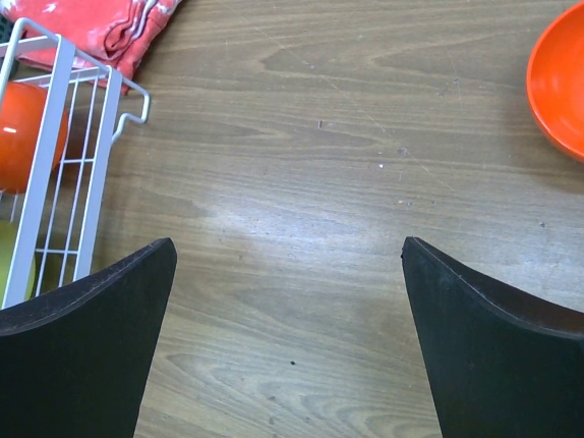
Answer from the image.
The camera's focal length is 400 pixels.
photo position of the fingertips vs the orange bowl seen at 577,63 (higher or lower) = lower
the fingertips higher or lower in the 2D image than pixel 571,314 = higher
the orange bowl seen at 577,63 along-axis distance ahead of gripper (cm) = 15.0
